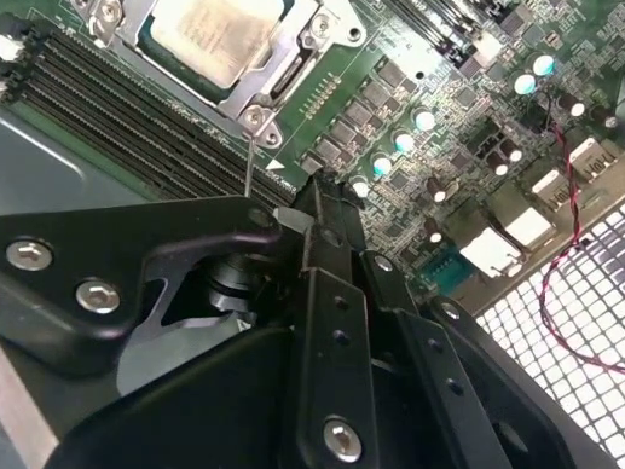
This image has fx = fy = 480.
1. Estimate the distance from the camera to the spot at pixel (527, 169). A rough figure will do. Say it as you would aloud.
Twenty-two centimetres.
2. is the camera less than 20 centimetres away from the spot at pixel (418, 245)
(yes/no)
No.
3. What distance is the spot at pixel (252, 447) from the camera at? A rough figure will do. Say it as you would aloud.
Six centimetres.
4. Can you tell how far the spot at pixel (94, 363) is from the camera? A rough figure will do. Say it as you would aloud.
Seven centimetres.
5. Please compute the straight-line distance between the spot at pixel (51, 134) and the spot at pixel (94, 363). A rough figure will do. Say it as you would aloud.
Eighteen centimetres.
